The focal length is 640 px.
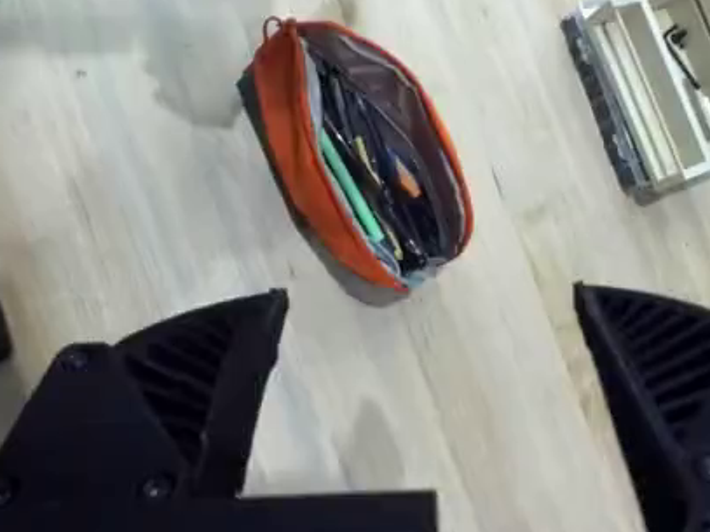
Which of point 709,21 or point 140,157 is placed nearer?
point 140,157

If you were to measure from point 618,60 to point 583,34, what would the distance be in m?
0.048

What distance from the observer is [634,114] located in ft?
1.943

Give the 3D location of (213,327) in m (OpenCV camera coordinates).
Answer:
(-0.034, 0.015, 0.163)

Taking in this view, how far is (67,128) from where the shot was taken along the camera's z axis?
19.84 inches

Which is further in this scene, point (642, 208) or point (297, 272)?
point (642, 208)

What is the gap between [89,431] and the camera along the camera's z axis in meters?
0.126

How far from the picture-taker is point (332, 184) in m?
0.490

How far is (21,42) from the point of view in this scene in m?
0.507

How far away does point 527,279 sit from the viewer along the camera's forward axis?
22.87 inches

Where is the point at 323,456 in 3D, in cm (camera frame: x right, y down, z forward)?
(-2.3, 14.8, 50.5)

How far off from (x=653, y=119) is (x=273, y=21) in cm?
36.8

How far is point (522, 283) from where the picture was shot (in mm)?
579

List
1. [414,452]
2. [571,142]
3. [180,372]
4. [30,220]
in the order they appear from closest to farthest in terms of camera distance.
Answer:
[180,372]
[30,220]
[414,452]
[571,142]

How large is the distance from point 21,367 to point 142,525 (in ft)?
1.352

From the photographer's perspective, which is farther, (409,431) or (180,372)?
(409,431)

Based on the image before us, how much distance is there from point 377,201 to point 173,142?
0.167m

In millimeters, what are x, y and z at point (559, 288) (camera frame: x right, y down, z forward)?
(193, 22, 588)

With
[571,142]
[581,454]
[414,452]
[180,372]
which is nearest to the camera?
[180,372]

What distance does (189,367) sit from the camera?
0.151 m

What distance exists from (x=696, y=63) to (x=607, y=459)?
16.21 inches

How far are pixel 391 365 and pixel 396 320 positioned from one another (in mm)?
38

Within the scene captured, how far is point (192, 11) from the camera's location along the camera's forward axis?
21.50 inches
